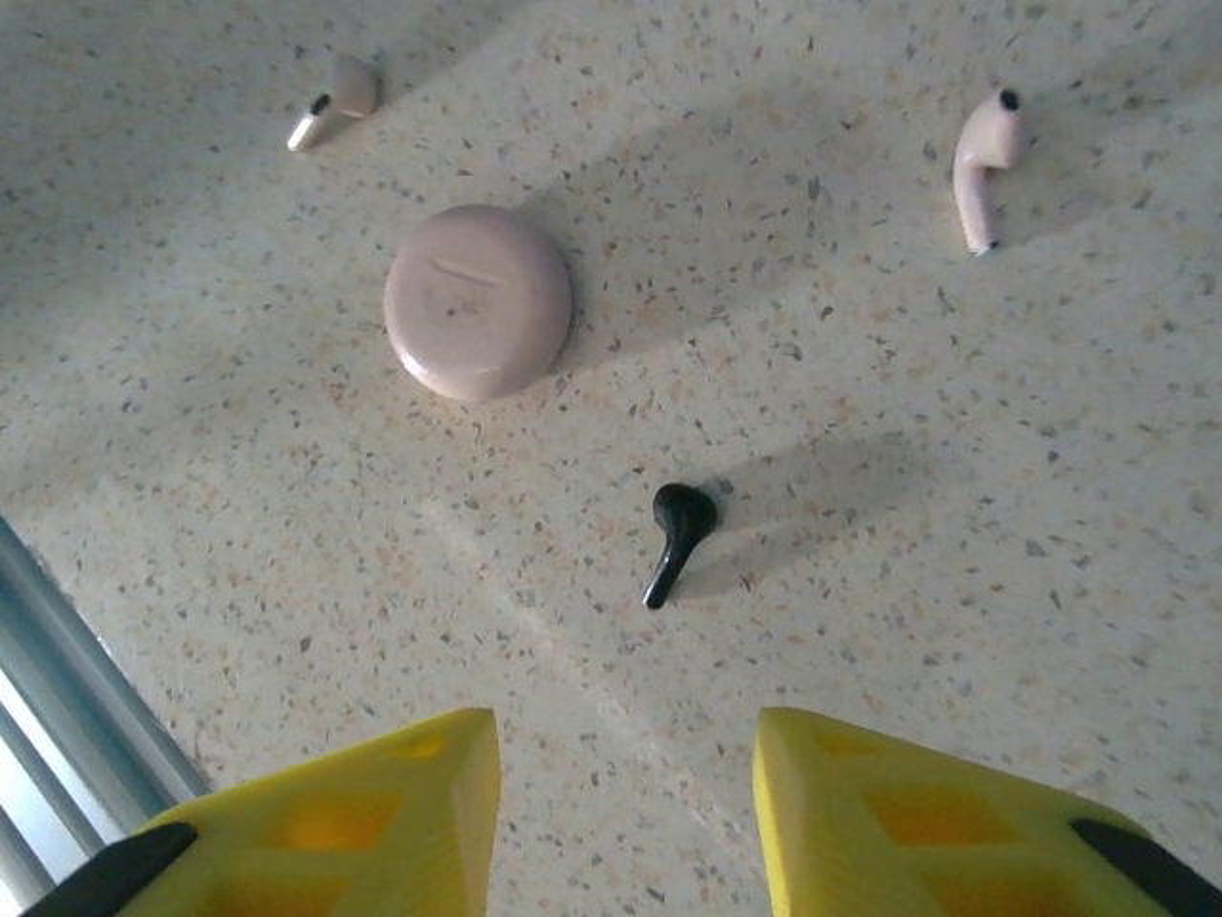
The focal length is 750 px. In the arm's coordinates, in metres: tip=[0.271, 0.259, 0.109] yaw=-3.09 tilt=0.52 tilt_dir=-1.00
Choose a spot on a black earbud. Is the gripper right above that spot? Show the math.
Black earbud: pixel (674, 535)
Where the gripper would land: (730, 596)
Gap right in the image ~ -0.012 m
Gap up in the image ~ 0.016 m
Image right, in the arm's axes = (cos(yaw), sin(yaw)) = (cos(-3.09), sin(-3.09)) = (-0.999, -0.052)
Image up, in the arm's axes = (-sin(yaw), cos(yaw)) = (0.052, -0.999)
Move = gap right * image right + gap up * image up = -0.012 * (-0.999, -0.052) + 0.016 * (0.052, -0.999) = (0.013, -0.015) m
New position = tip + move = (0.271, 0.259) + (0.013, -0.015) = (0.284, 0.244) m
Distance to move = sqrt(0.013**2 + (-0.015)**2) = 0.01985 m
Lined up (within 0.02 m)? 0.01985 < 0.02, so yes
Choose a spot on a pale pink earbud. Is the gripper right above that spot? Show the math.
Pale pink earbud: pixel (984, 165)
Where the gripper would land: (730, 596)
Gap right in the image ~ 0.057 m
Gap up in the image ~ 0.097 m
Image right, in the arm's axes = (cos(yaw), sin(yaw)) = (cos(-3.09), sin(-3.09)) = (-0.999, -0.052)
Image up, in the arm's axes = (-sin(yaw), cos(yaw)) = (0.052, -0.999)
Move = gap right * image right + gap up * image up = 0.057 * (-0.999, -0.052) + 0.097 * (0.052, -0.999) = (-0.052, -0.100) m
New position = tip + move = (0.271, 0.259) + (-0.052, -0.100) = (0.219, 0.159) m
Distance to move = sqrt((-0.052)**2 + (-0.100)**2) = 0.113 m
Lined up (within 0.02 m)? 0.113 >= 0.02, so no
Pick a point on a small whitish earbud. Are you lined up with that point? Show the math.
Small whitish earbud: pixel (335, 96)
Where the gripper would land: (730, 596)
Gap right in the image ~ -0.103 m
Gap up in the image ~ 0.134 m
Image right, in the arm's axes = (cos(yaw), sin(yaw)) = (cos(-3.09), sin(-3.09)) = (-0.999, -0.052)
Image up, in the arm's axes = (-sin(yaw), cos(yaw)) = (0.052, -0.999)
Move = gap right * image right + gap up * image up = -0.103 * (-0.999, -0.052) + 0.134 * (0.052, -0.999) = (0.110, -0.129) m
New position = tip + move = (0.271, 0.259) + (0.110, -0.129) = (0.381, 0.130) m
Distance to move = sqrt(0.110**2 + (-0.129)**2) = 0.170 m
Lined up (within 0.02 m)? 0.170 >= 0.02, so no
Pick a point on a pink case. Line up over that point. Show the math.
Pink case: pixel (476, 302)
Where the gripper would land: (730, 596)
Gap right in the image ~ -0.058 m
Gap up in the image ~ 0.073 m
Image right, in the arm's axes = (cos(yaw), sin(yaw)) = (cos(-3.09), sin(-3.09)) = (-0.999, -0.052)
Image up, in the arm's axes = (-sin(yaw), cos(yaw)) = (0.052, -0.999)
Move = gap right * image right + gap up * image up = -0.058 * (-0.999, -0.052) + 0.073 * (0.052, -0.999) = (0.062, -0.070) m
New position = tip + move = (0.271, 0.259) + (0.062, -0.070) = (0.333, 0.189) m
Distance to move = sqrt(0.062**2 + (-0.070)**2) = 0.094 m
Lined up before moving (within 0.02 m)? 0.094 >= 0.02, so no
